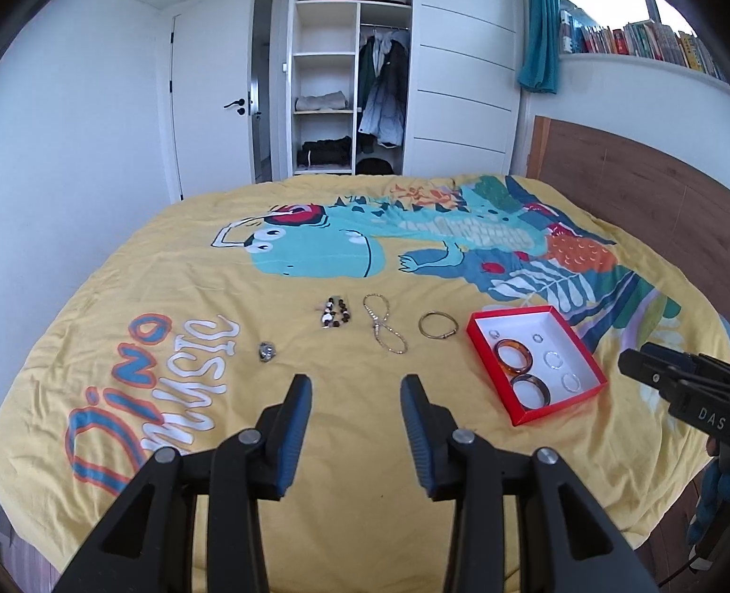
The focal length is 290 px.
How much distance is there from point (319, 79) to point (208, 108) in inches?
31.63

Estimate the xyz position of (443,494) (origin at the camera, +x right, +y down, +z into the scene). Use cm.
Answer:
(2.3, 5.5, 6.6)

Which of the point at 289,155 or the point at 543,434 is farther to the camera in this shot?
the point at 289,155

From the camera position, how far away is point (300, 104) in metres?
1.421

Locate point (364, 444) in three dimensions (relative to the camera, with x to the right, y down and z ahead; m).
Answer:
(0.000, 0.177, 0.315)

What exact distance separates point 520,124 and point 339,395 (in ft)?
6.384

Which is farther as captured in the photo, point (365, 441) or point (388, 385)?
point (388, 385)

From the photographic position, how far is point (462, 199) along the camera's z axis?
1088 mm

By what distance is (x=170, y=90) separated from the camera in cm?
143.8

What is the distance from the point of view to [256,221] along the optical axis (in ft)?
2.771

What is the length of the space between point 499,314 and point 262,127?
6.568ft

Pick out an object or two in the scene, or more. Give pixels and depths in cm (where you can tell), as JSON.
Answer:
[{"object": "open wardrobe", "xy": [351, 83]}, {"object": "beaded bracelet", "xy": [333, 313]}, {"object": "dark bangle", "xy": [530, 391]}, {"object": "white door", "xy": [209, 101], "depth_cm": 145.3}, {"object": "red box", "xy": [482, 354], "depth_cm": 43.0}, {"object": "amber bangle", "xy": [513, 354]}]

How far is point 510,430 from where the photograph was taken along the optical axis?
1.077 feet

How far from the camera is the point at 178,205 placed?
1.043 meters

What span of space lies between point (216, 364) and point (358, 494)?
279 mm

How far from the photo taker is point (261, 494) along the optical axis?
0.063 metres

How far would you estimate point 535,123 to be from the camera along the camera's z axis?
1.228 meters

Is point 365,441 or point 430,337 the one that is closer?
point 365,441
